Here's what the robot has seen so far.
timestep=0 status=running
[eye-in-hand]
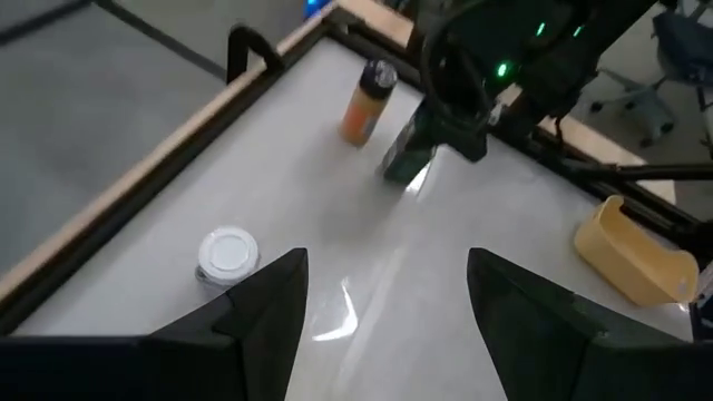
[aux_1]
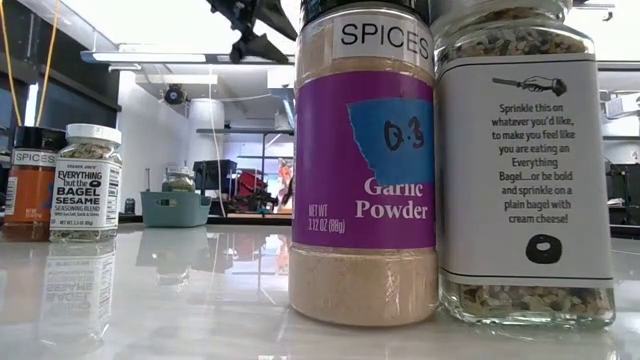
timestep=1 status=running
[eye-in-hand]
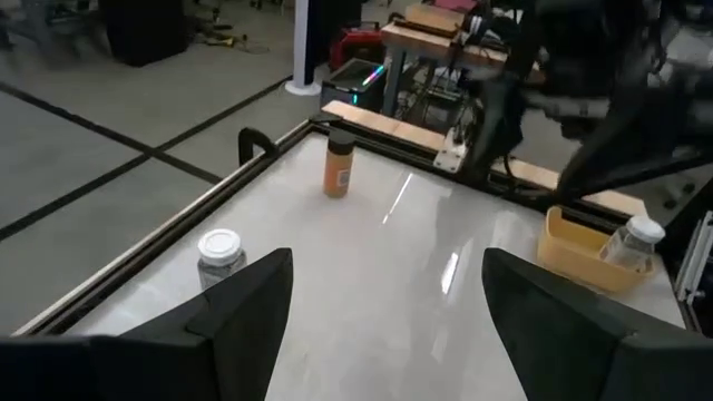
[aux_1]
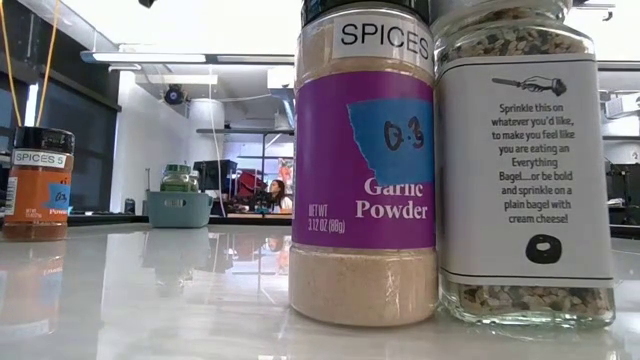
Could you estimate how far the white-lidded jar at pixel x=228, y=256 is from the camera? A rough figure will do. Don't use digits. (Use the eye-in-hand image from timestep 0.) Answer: Twenty-eight centimetres.
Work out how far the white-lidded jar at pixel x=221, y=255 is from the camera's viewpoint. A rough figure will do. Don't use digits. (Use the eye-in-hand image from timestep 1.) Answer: Thirty-eight centimetres.
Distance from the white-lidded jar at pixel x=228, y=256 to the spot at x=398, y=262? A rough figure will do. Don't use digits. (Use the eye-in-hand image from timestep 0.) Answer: Twenty-three centimetres.
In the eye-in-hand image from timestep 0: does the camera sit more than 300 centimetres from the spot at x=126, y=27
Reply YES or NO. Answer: NO.
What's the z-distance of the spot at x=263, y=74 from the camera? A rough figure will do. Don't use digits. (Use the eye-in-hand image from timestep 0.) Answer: Fifty-three centimetres.
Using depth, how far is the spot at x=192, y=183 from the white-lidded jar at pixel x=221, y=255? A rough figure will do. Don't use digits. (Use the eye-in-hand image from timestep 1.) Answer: One hundred eighty centimetres.
